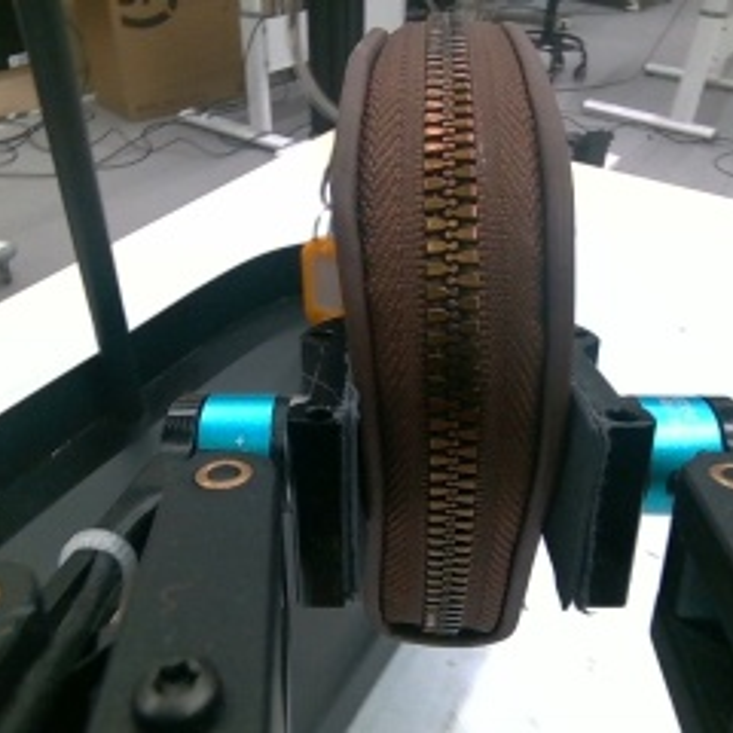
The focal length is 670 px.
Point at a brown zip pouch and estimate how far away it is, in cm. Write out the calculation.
Location: (450, 160)
Opposite edges: (348, 338), (571, 321)
Size in the image = sqrt((571 - 348)^2 + (338 - 321)^2) = 224 px
True size: about 2.6 cm
Distance = focal length * true size / size in the image = 670 * 2.6 / 224 = 7.8 cm
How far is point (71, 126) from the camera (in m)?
0.196
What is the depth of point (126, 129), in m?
2.200
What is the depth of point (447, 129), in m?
0.075
